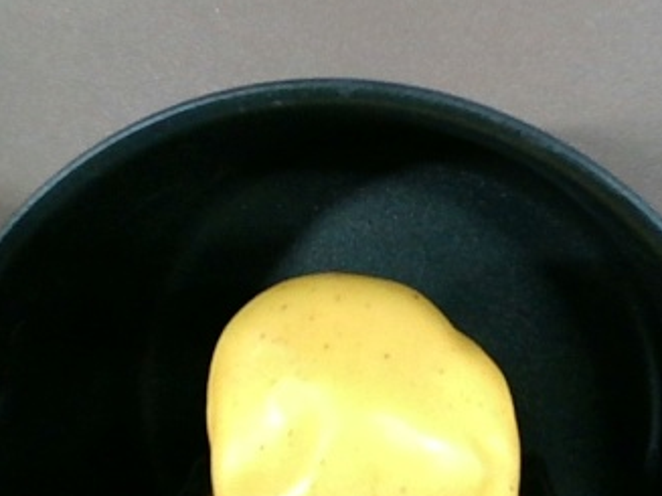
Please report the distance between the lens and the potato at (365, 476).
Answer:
0.126 m
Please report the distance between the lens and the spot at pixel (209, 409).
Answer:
0.141 m
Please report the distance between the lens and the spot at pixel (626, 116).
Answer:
0.204 m
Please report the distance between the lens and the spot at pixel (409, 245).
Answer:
0.219 m
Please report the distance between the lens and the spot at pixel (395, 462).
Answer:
0.126 m
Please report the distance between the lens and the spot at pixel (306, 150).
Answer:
0.216 m
